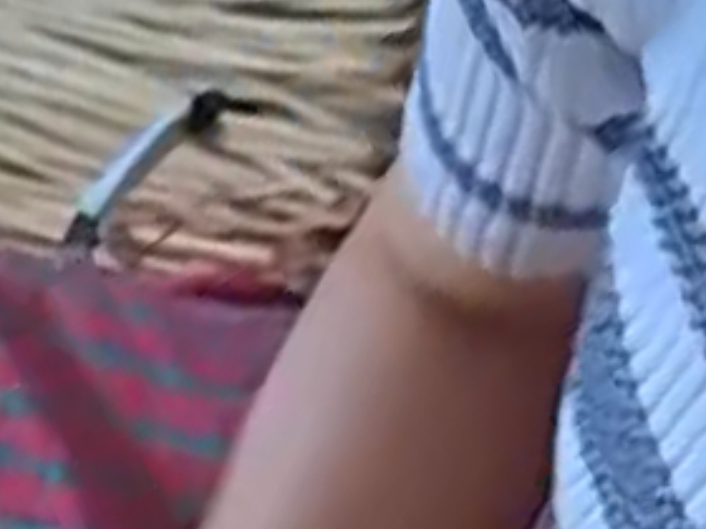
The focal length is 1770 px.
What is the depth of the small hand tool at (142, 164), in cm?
105.1
